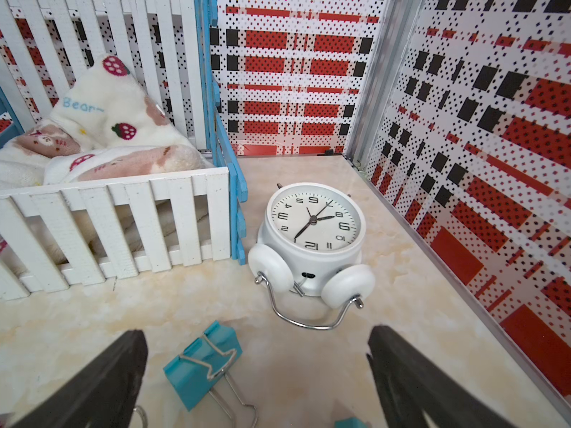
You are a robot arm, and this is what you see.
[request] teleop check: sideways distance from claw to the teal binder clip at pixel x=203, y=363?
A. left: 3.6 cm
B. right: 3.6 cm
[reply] A
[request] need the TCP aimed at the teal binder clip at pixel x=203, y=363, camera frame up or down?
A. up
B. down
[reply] B
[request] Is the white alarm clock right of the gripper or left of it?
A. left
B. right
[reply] B
